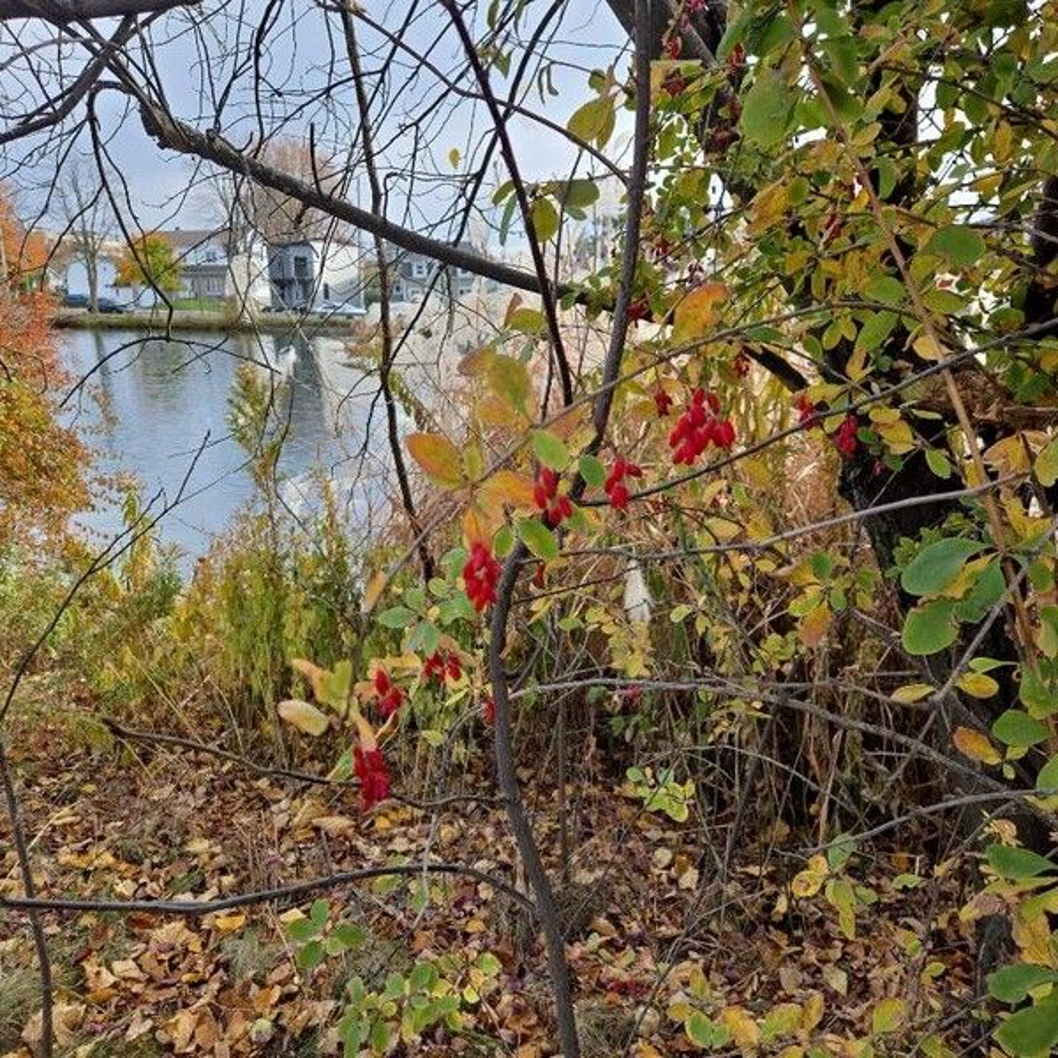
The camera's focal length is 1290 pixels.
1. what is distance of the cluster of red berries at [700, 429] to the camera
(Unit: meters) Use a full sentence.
The cluster of red berries at [700, 429] is at a depth of 0.715m.
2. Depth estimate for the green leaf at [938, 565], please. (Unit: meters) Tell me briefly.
The green leaf at [938, 565] is at a depth of 0.576m.
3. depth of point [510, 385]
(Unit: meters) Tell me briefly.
The image puts point [510, 385] at a depth of 0.596m.
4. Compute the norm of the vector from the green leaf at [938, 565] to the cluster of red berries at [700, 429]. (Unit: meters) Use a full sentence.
The cluster of red berries at [700, 429] lies at a distance from the green leaf at [938, 565] of about 0.179m.
